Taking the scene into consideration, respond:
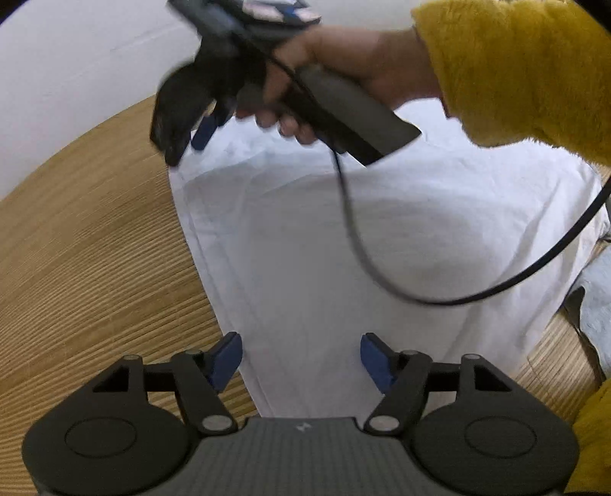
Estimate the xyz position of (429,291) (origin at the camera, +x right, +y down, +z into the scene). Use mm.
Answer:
(89, 17, 191)

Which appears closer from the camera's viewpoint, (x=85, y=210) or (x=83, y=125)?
(x=85, y=210)

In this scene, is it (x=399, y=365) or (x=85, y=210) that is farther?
(x=85, y=210)

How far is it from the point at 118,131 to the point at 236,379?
0.567m

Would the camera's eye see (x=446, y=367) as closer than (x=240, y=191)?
Yes

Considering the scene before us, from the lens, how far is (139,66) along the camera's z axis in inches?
18.19

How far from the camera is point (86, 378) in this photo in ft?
0.597

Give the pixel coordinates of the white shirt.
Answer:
(341,237)

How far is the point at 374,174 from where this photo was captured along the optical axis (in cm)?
26.5

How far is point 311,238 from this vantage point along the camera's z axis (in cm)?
22.9

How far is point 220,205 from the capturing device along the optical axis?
26.6cm

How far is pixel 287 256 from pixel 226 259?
0.168ft

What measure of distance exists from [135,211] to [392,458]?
34.5 cm

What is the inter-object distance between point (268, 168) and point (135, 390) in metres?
0.261

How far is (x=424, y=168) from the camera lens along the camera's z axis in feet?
0.869

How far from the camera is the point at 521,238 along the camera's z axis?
205mm

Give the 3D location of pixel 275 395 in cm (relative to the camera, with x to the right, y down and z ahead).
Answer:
(-1.8, 8.0, 16.6)

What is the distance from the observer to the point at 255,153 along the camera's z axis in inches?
12.18
